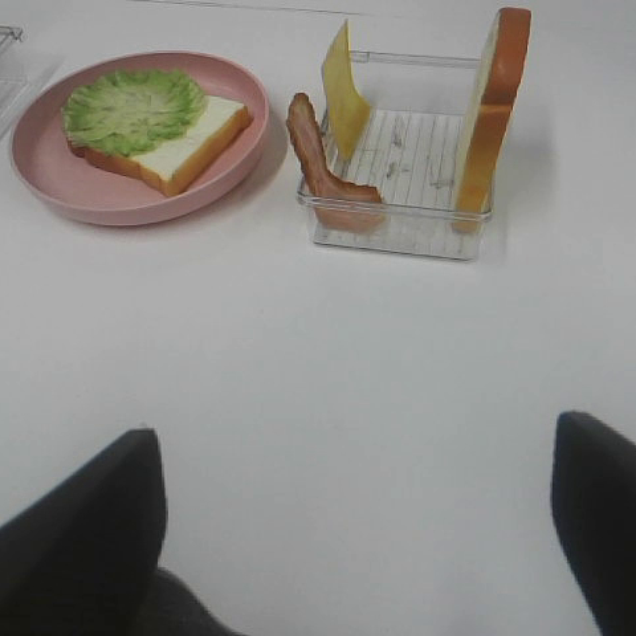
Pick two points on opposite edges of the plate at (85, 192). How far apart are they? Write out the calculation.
Actual size ≈ 19.8 cm
Edge pixels: (12, 160), (268, 118)
Apparent size = √((268 - 12)² + (160 - 118)²) = 259 px
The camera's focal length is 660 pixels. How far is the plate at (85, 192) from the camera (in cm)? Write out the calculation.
Depth = focal length × actual size / apparent size = 660 × 19.8 / 259 = 50.5 cm
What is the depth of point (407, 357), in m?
0.418
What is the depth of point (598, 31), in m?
0.655
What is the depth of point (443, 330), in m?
0.431
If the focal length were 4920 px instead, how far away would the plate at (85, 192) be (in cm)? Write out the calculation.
Depth = focal length × actual size / apparent size = 4920 × 19.8 / 259 = 376.1 cm
